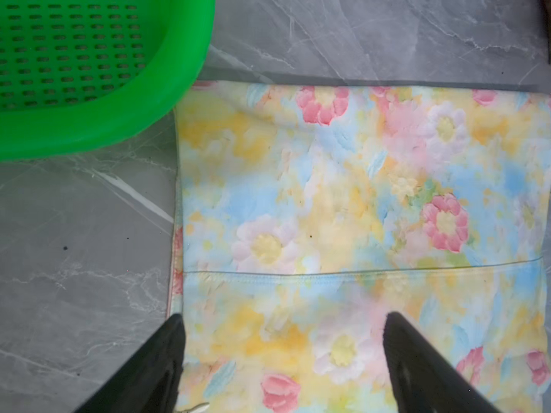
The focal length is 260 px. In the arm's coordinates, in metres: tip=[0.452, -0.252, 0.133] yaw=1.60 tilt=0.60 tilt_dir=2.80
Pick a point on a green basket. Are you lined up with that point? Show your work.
Green basket: at (68, 41)
Going straight down, the gripper lands at: (251, 265)
Error right in the image ≈ -0.126 m
Error up in the image ≈ 0.147 m
Image right, in the arm's axes = (cos(yaw), sin(yaw)) = (cos(1.60), sin(1.60)) = (-0.029, 1.000)
Image up, in the arm's axes = (-sin(yaw), cos(yaw)) = (-1.000, -0.029)
Move = error right × image right + error up × image up = -0.126 × (-0.029, 1.000) + 0.147 × (-1.000, -0.029) = (-0.143, -0.130) m
Goal = tip + move = (0.452, -0.252) + (-0.143, -0.130) = (0.309, -0.382) m
Length of the move = √((-0.143)² + (-0.130)²) = 0.193 m
Lined up (within 0.02 m)? 0.193 ≥ 0.02, so no
